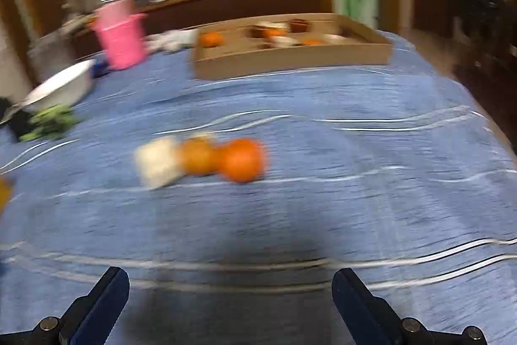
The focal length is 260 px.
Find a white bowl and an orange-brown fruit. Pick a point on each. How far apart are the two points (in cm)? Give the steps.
White bowl: at (65, 89), depth ≈ 34.6 cm
Orange-brown fruit: at (242, 157), depth ≈ 18.0 cm
Difference in the image plane ≈ 32.2 cm
Depth difference = 34.6 - 18.0 = 16.6 cm
Straight-line distance = √(difference in the image plane² + depth difference²) = √(32.2² + 16.6²) = 36.2 cm
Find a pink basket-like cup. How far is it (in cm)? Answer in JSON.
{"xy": [121, 39], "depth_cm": 39.8}
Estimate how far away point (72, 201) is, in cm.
21.8
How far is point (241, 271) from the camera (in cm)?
15.0
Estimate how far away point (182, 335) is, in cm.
13.0
